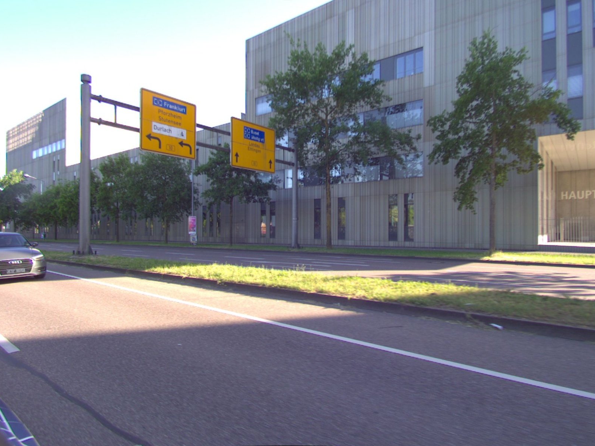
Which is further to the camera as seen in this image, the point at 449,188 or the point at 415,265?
the point at 449,188

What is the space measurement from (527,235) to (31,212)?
2781 inches

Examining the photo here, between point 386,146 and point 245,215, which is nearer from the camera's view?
point 386,146

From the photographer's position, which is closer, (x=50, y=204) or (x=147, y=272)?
(x=147, y=272)

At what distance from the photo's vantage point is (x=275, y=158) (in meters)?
24.9

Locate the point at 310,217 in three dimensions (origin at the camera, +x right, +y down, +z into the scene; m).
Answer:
(1.22, -0.48, 34.75)

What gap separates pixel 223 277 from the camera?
9076 millimetres

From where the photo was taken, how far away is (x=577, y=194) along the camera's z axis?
122 ft

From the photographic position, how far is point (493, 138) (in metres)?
20.9

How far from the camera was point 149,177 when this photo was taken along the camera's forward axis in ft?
124

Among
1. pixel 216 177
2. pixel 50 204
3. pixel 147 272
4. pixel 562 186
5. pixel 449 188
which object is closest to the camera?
pixel 147 272

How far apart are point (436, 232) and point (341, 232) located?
811 cm

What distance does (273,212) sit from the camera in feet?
125

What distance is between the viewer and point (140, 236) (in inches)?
2103

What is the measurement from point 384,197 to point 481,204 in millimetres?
7197

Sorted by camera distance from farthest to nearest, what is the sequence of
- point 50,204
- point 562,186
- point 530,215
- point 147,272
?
point 50,204
point 562,186
point 530,215
point 147,272

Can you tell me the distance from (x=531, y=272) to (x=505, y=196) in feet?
44.1

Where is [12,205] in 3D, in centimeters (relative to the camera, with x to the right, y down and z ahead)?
(-5318, -318, 6803)

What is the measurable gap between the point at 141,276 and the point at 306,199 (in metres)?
25.0

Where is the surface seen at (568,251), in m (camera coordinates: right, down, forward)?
(16.42, 1.66, 22.84)

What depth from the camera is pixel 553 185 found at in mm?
38563

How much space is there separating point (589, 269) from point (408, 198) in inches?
588

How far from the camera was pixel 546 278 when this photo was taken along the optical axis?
1112 centimetres
